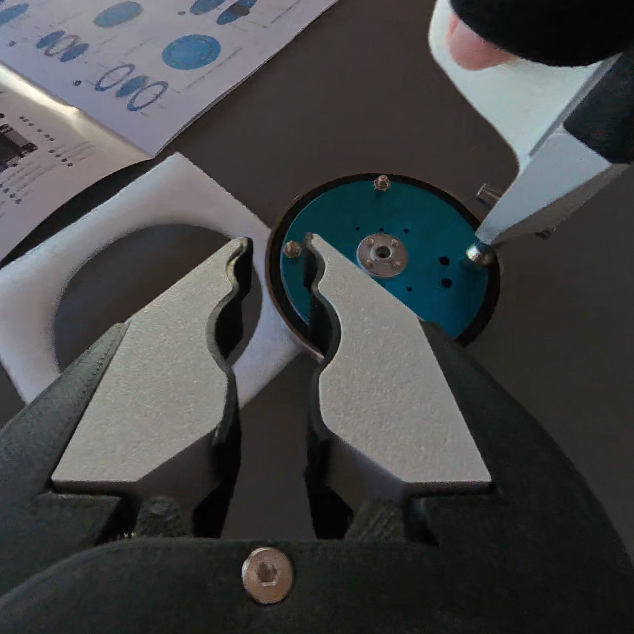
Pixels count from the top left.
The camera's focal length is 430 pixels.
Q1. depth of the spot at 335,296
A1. 0.10 m.

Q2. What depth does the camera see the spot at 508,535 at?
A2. 0.06 m.

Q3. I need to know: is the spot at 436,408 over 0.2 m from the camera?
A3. No.

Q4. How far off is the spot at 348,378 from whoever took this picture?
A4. 0.08 m.

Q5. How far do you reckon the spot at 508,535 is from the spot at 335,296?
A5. 0.06 m.

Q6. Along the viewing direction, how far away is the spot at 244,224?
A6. 0.19 m.

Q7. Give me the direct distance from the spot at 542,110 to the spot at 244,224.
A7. 0.13 m.

